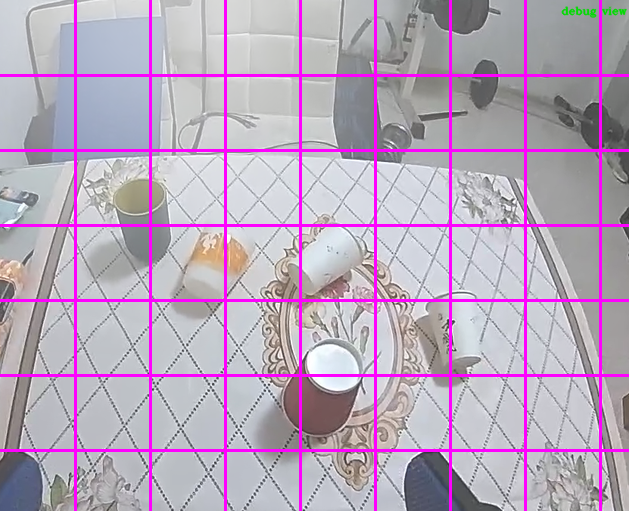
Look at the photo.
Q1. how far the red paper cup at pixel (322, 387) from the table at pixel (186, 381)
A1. 183 mm.

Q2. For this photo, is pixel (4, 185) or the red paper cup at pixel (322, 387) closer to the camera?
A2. The red paper cup at pixel (322, 387).

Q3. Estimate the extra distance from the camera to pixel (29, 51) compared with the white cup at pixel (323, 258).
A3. 451 mm.

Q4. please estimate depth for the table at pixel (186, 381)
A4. 523 mm.

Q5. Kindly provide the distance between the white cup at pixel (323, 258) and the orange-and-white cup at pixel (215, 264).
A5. 139 mm.

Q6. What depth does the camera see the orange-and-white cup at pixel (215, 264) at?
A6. 559 mm.

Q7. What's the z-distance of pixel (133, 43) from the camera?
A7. 1080 mm.

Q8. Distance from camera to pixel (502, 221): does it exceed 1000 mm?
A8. No.

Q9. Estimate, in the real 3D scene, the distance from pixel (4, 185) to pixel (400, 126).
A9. 1899 mm.

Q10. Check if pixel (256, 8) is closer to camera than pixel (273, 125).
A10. Yes.

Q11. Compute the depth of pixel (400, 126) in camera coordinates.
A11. 2235 mm.

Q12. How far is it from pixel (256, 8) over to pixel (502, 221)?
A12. 862 mm.

